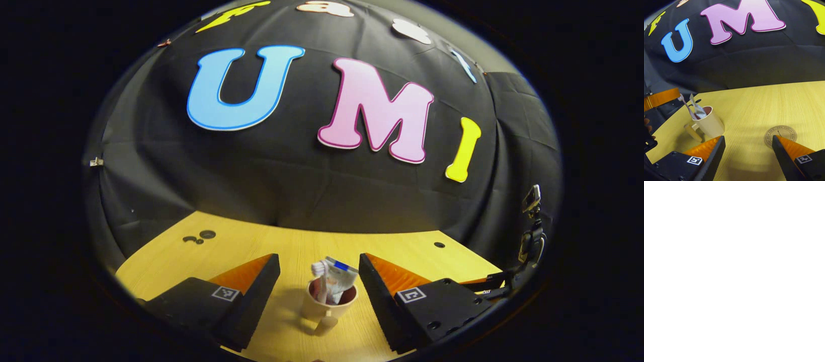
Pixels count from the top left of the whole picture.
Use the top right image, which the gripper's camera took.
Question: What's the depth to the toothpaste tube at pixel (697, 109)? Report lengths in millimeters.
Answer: About 250 millimeters

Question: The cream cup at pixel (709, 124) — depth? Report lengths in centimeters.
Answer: About 24.3 centimeters

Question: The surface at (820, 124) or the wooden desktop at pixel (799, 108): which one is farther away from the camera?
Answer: The wooden desktop at pixel (799, 108)

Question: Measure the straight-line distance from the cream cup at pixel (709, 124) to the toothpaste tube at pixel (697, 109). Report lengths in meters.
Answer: About 0.058 meters

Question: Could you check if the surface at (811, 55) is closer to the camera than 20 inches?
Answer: Yes

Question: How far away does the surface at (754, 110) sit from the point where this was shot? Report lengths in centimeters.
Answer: About 34.3 centimeters

